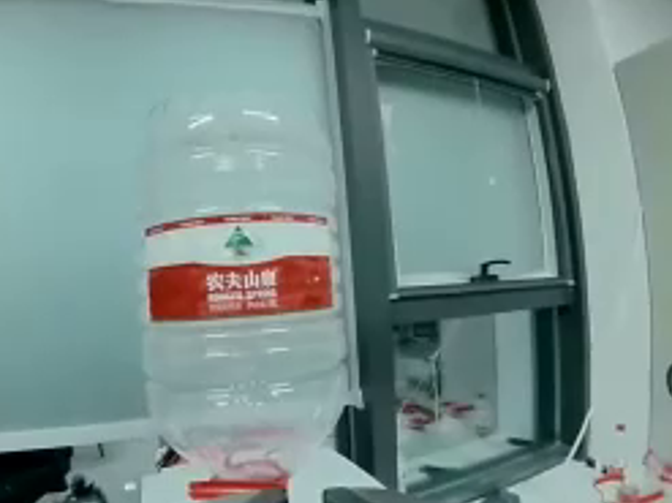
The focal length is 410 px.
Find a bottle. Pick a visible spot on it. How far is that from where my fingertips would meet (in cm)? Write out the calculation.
Where the fingertips would meet: at (323, 478), depth: about 11.0 cm
Bottle: at (248, 335), depth: about 38.2 cm
Forward = object depth - fingertip depth = 38.2 - 11.0 = 27.2 cm
Right of the fingertips: about -5.1 cm
Down from the fingertips: about -1.1 cm
Total distance = sqrt(forward^2 + right^2 + down^2) = sqrt(27.2^2 + (-5.1)^2 + (-1.1)^2) = 27.7 cm
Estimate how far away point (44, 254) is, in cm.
87.2
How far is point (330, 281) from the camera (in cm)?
42.9
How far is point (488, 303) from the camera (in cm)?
121.6
